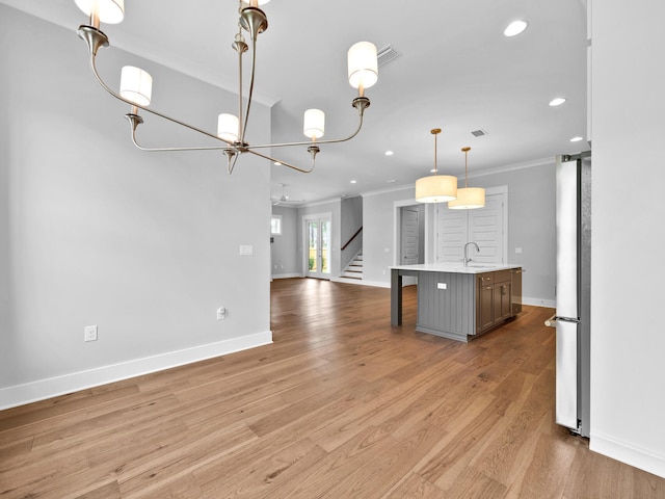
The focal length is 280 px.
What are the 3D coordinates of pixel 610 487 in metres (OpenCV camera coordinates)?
(1.28, 1.10, 1.29)

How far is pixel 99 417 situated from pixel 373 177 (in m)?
6.41

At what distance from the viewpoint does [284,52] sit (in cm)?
249

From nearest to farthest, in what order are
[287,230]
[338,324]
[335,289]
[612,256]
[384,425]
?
[612,256], [384,425], [338,324], [335,289], [287,230]

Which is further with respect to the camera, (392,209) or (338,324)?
(392,209)

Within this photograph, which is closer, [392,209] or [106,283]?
[106,283]

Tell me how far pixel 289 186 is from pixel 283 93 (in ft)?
15.7

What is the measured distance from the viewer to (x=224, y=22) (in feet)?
7.09

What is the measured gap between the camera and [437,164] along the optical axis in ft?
19.3

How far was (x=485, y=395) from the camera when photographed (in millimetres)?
2135

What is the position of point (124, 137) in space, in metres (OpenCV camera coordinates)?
(-1.76, -0.94, 2.37)

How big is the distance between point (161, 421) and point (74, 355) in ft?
3.35

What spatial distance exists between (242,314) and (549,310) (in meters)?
5.37

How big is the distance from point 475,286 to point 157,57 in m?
4.00

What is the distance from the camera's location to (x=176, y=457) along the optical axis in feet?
4.87

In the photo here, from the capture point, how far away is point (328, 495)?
1.25 m

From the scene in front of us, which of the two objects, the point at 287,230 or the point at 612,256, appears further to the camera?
the point at 287,230

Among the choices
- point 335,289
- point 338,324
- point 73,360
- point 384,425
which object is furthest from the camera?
point 335,289

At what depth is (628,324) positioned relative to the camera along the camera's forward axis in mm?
1427

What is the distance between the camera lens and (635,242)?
141cm

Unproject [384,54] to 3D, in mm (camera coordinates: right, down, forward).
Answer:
(465, -1726, 2480)

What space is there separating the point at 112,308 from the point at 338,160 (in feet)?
14.7

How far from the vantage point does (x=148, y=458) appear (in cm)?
148
